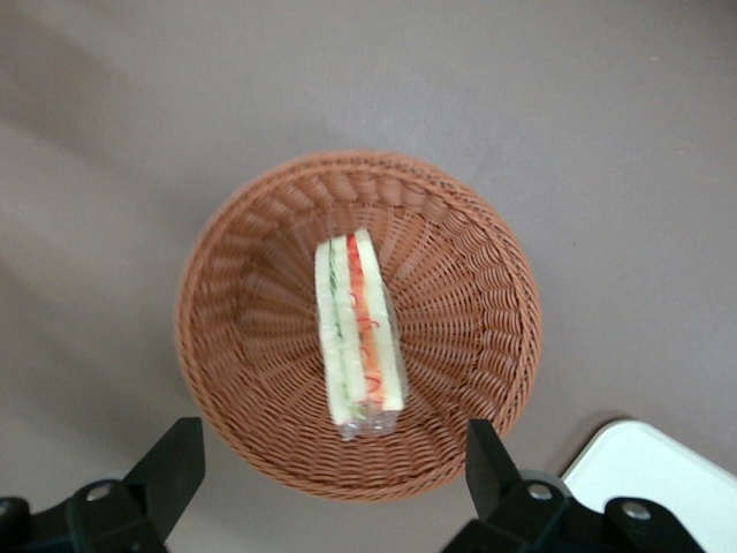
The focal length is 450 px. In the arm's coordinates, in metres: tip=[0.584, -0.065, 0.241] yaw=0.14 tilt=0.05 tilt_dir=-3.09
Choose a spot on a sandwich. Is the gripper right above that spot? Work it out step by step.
Sandwich: pixel (358, 334)
Going straight down, the gripper lands at: (364, 322)
Offset right in the image ≈ -0.003 m
Offset up in the image ≈ -0.008 m
Image right, in the arm's axes = (cos(yaw), sin(yaw)) = (cos(0.14), sin(0.14)) = (0.990, 0.140)
Image up, in the arm's axes = (-sin(yaw), cos(yaw)) = (-0.140, 0.990)
Move = offset right * image right + offset up * image up = -0.003 * (0.990, 0.140) + (-0.008) * (-0.140, 0.990) = (-0.002, -0.008) m
Target = tip + move = (0.584, -0.065) + (-0.002, -0.008) = (0.582, -0.073) m
Distance to move = sqrt((-0.002)^2 + (-0.008)^2) = 0.008 m
Lined up (within 0.02 m)? 0.008 < 0.02, so yes
